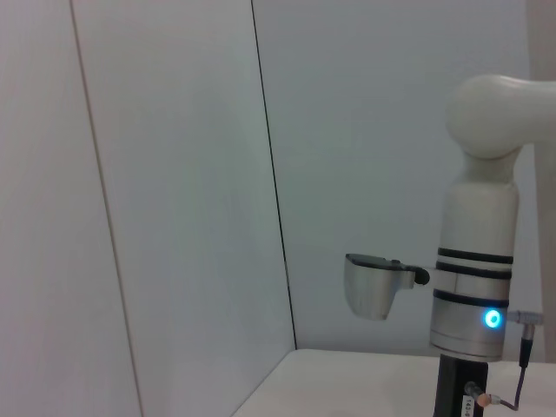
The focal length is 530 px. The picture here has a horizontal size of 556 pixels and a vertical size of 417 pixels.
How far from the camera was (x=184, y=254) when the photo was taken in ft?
2.077

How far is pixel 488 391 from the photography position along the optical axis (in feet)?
2.295

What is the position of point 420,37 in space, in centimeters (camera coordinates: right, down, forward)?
(21.8, -25.6, 78.9)

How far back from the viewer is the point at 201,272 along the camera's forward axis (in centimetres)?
66.4

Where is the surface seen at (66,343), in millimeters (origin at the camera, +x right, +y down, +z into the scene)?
(-179, 116, 464)

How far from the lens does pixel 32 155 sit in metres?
0.435

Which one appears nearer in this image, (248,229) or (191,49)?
(191,49)

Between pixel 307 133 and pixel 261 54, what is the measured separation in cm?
14.6

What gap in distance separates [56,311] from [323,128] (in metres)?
0.525

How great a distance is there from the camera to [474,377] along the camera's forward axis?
0.478 metres

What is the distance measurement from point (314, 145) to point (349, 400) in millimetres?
390

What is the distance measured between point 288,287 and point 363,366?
0.586 feet

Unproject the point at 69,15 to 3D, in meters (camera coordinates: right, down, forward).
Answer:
(-0.180, -0.173, 0.473)

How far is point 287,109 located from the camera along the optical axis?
0.861 m

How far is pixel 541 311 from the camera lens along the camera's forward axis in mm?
810

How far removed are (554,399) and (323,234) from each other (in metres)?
0.393

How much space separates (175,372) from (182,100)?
1.050 ft

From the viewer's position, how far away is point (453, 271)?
1.536 feet

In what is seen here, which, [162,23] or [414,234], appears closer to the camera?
[162,23]

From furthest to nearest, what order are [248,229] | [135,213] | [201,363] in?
[248,229] → [201,363] → [135,213]

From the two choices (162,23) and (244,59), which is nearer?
(162,23)

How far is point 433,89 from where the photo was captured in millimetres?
796

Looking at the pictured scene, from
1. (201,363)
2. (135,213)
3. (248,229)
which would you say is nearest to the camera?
(135,213)
